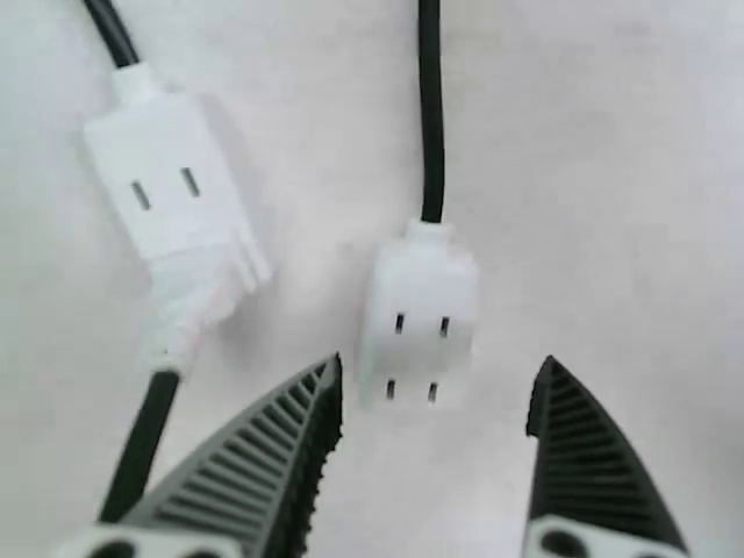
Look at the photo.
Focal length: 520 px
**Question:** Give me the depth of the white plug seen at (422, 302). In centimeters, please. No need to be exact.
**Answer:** 14 centimeters

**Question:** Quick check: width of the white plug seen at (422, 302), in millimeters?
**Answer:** 31 millimeters

